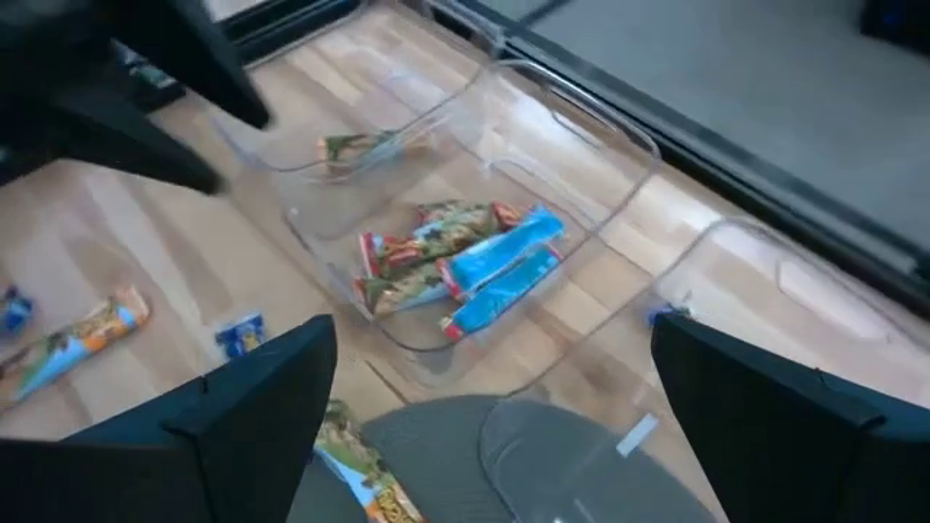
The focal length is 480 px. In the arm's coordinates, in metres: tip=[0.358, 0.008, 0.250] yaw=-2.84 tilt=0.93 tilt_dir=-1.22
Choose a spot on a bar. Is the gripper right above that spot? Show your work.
Bar: at (356, 146)
Spot straight below the gripper: (498, 491)
Offset right in the picture ≈ -0.137 m
Offset up in the picture ≈ 0.324 m
Picture right, in the arm's axes = (cos(yaw), sin(yaw)) = (cos(-2.84), sin(-2.84)) = (-0.955, -0.297)
Picture up, in the arm's axes = (-sin(yaw), cos(yaw)) = (0.297, -0.955)
Move = offset right · picture right + offset up · picture up = -0.137 · (-0.955, -0.297) + 0.324 · (0.297, -0.955) = (0.227, -0.269) m
New position = tip + move = (0.358, 0.008) + (0.227, -0.269) = (0.585, -0.261) m
Length of the move = √(0.227² + (-0.269)²) = 0.352 m
Lined up (within 0.02 m)? 0.352 ≥ 0.02, so no
